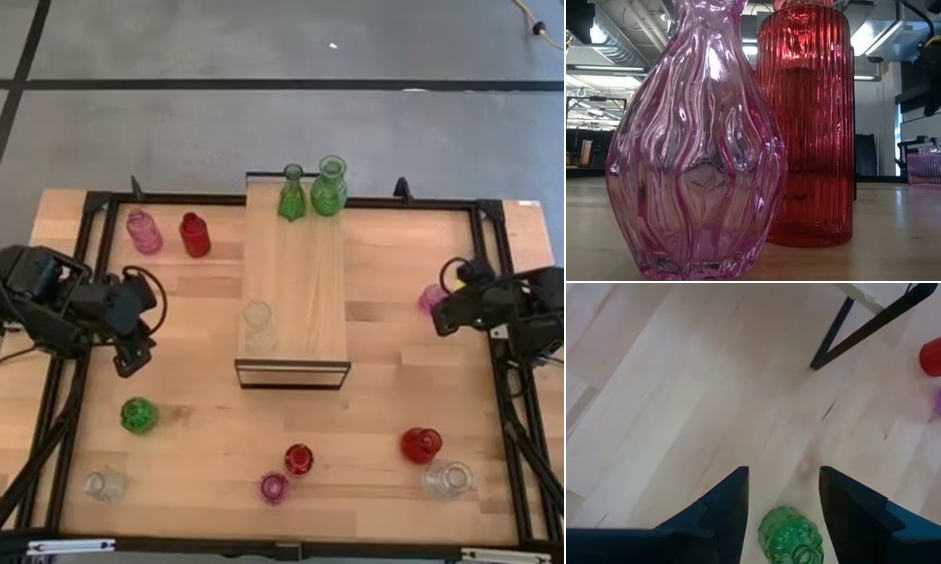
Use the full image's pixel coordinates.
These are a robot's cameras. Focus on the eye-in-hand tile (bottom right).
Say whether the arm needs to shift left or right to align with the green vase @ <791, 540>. right
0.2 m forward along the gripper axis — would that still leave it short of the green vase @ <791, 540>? No.
